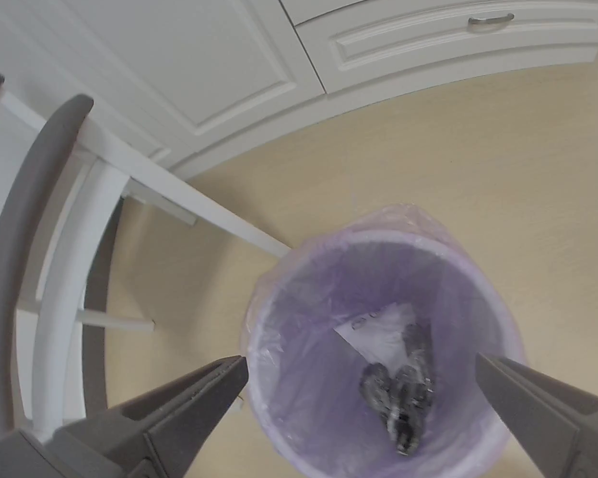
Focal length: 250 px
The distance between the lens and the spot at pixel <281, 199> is 23 inches.
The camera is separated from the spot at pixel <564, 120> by 12 inches.
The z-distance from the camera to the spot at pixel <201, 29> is 15 inches.
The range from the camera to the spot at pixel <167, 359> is 24 inches.
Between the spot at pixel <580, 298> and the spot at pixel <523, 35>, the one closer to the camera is the spot at pixel <580, 298>.
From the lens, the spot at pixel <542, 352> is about 10 inches away.
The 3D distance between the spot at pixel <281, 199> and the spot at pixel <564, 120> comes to 27 inches.
